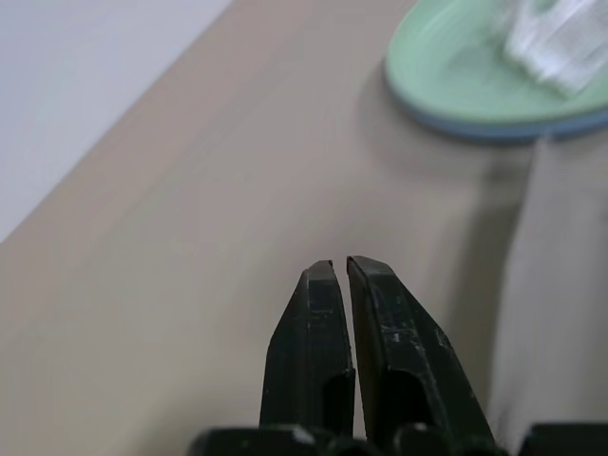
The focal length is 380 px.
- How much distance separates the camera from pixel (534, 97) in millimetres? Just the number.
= 212
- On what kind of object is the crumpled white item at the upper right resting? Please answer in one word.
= Plate
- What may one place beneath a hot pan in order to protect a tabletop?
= A trivet or heatproof mat
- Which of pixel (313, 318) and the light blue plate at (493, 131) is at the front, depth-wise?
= pixel (313, 318)
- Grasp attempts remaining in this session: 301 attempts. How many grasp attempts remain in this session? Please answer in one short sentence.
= There are 301 attempts remaining.
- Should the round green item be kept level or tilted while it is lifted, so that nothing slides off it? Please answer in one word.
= Level
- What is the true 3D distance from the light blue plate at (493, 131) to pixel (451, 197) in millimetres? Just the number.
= 43
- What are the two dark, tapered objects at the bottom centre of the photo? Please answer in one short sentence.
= They are the fingers of a gripper.
